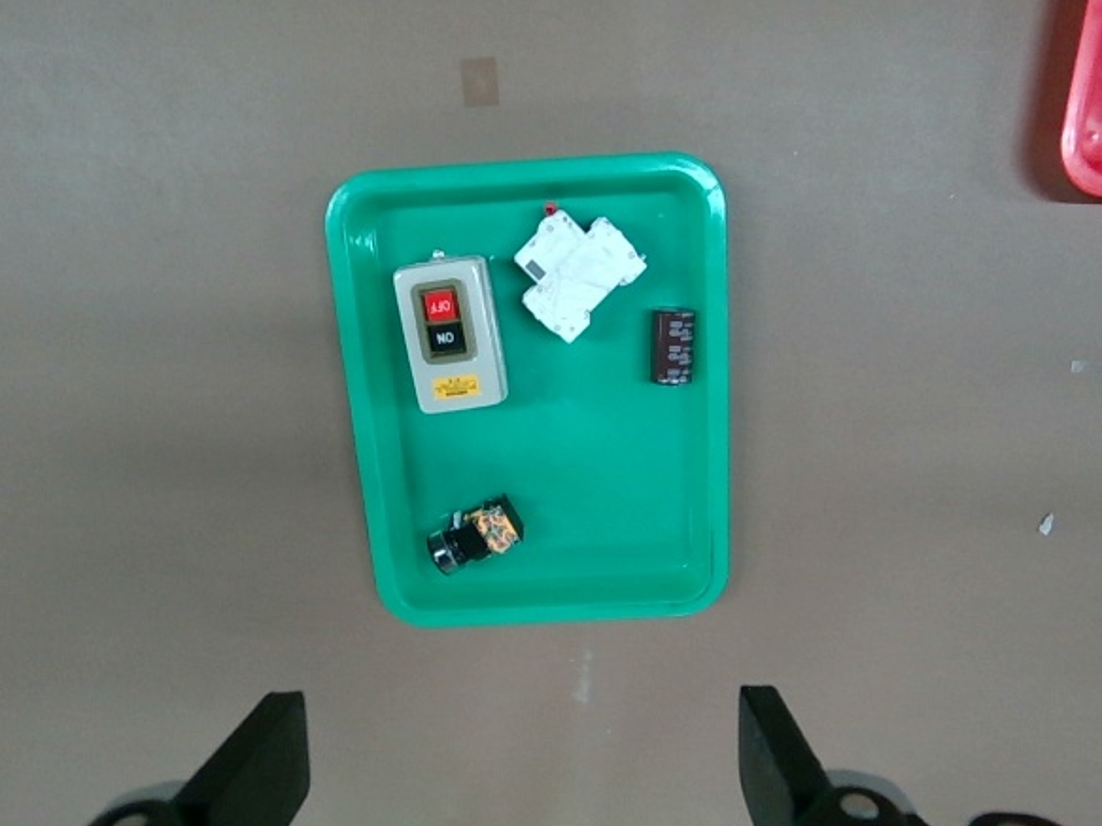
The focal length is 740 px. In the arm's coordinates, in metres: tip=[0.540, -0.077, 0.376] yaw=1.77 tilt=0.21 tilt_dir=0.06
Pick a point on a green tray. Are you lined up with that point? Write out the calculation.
Green tray: pixel (607, 460)
Going straight down, the gripper lands at: (572, 360)
Error right in the picture ≈ 0.023 m
Error up in the picture ≈ -0.076 m
Picture right, in the arm's axes = (cos(yaw), sin(yaw)) = (cos(1.77), sin(1.77)) = (-0.198, 0.980)
Picture up, in the arm's axes = (-sin(yaw), cos(yaw)) = (-0.980, -0.198)
Move = error right × picture right + error up × picture up = 0.023 × (-0.198, 0.980) + (-0.076) × (-0.980, -0.198) = (0.070, 0.038) m
Goal = tip + move = (0.540, -0.077) + (0.070, 0.038) = (0.610, -0.039) m
Distance to move = √(0.070² + 0.038²) = 0.080 m
Lined up (within 0.02 m)? 0.080 ≥ 0.02, so no
